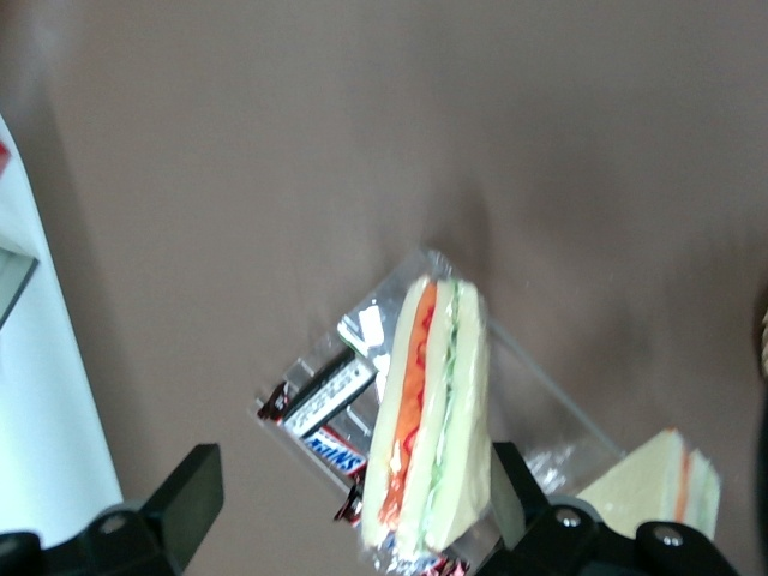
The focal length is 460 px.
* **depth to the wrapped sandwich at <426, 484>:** 228 mm
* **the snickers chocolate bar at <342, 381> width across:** 30 mm
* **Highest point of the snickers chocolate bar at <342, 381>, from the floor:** 142 mm
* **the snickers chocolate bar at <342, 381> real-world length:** 77 mm
